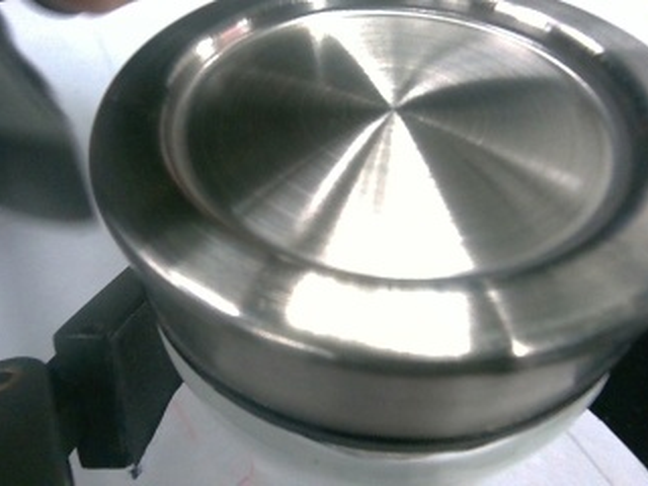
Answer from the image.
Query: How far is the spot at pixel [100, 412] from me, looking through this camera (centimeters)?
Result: 6.6 cm
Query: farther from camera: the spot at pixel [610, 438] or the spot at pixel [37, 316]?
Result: the spot at pixel [37, 316]
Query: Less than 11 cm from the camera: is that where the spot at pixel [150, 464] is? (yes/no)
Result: no
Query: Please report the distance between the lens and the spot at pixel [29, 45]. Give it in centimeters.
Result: 30.5 cm
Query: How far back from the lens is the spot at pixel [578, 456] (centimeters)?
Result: 14.2 cm
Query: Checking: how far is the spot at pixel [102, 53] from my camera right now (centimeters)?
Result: 30.2 cm
